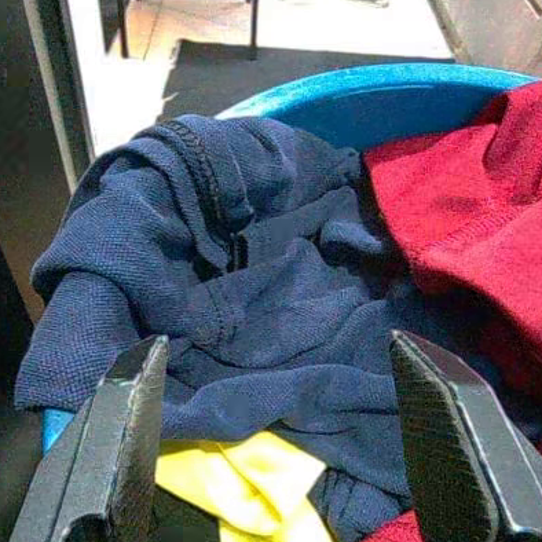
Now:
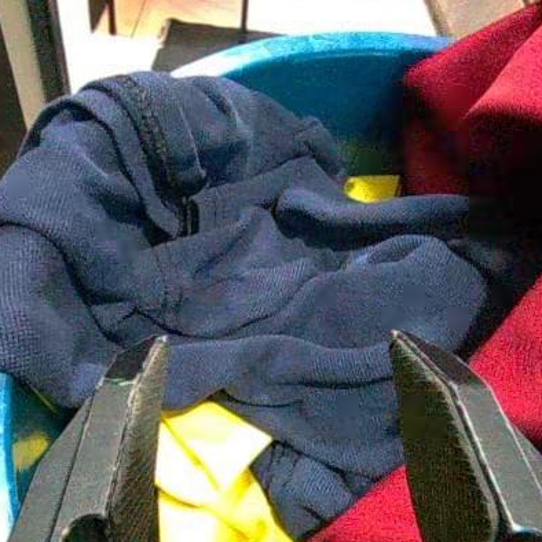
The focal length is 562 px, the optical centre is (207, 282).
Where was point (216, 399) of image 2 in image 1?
[272, 429]
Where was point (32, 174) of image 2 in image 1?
[95, 221]
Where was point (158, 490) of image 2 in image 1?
[219, 518]
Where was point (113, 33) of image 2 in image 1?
[125, 56]
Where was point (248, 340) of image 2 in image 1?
[300, 370]
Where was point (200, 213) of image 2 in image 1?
[248, 248]
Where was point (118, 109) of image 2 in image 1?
[175, 155]
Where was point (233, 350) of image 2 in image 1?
[286, 379]
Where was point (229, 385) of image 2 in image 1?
[284, 415]
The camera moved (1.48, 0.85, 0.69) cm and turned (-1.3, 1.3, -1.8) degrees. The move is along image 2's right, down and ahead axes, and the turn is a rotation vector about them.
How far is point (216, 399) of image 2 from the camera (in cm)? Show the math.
Same point in image 1: (272, 429)
Lens distortion: small
Without the rotation = (272, 429) rotated by (1.3, -1.3, 1.8) degrees = (254, 417)
Shift in x = 254 - 216 = 38 px
Pixels from centre = 254 - 207 = 47 px
Depth = (focal length * move right - pixels from centre * move ahead) / shift = (562 * 1.48 - 47 * 0.69) / 38 = (831.76 - 32.43) / 38 = 799.33 / 38 = 21.0 cm
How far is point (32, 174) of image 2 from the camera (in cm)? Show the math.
Same point in image 1: (95, 221)
Lens distortion: small
Without the rotation = (95, 221) rotated by (1.3, -1.3, 1.8) degrees = (84, 204)
Shift in x = 84 - 32 = 52 px
Pixels from centre = 84 - 207 = -123 px
Depth = (focal length * move right - pixels from centre * move ahead) / shift = (562 * 1.48 - (-123) * 0.69) / 52 = (831.76 - (-84.87)) / 52 = 916.63 / 52 = 17.6 cm
